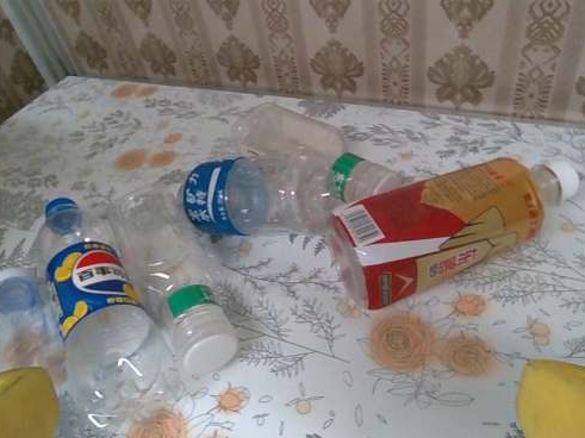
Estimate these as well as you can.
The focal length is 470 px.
[request] If the blue-labelled bottle at (119, 361) must end up exactly halfway across the photo, which way does it travel, left or right? Answer in JSON.
[reply] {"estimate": "right"}
[request] An arm moving in from the image's left side grabs the first object it reaches horizontally. Which is it, the blue-labelled bottle at (119, 361) or the white cap at (567, 176)? Answer in JSON.
[reply] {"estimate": "the blue-labelled bottle"}
[request] Want the white cap at (567, 176) closer to the image centre? Push it from which side, right or left? Answer in JSON.
[reply] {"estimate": "right"}
